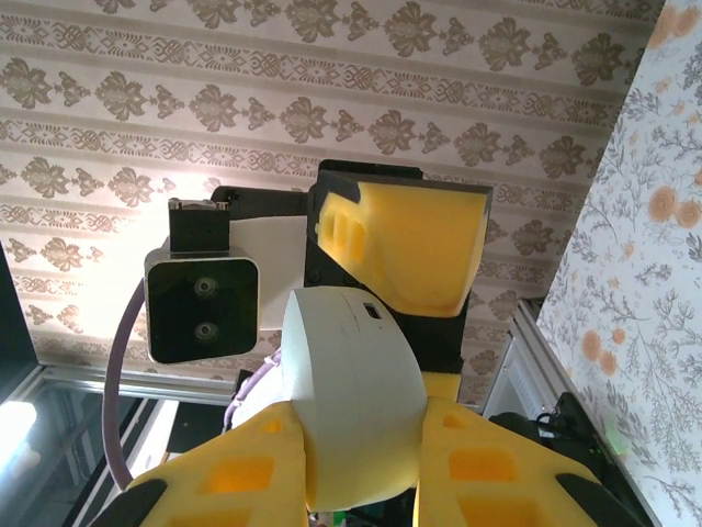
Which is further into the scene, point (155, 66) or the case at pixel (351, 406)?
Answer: Point (155, 66) lies farther out.
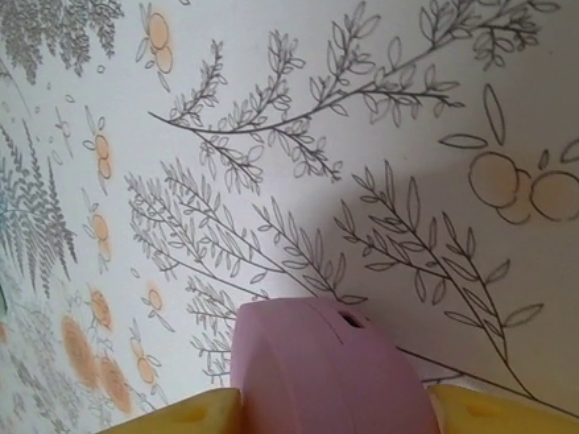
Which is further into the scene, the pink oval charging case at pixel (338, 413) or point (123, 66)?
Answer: Point (123, 66) lies farther out.
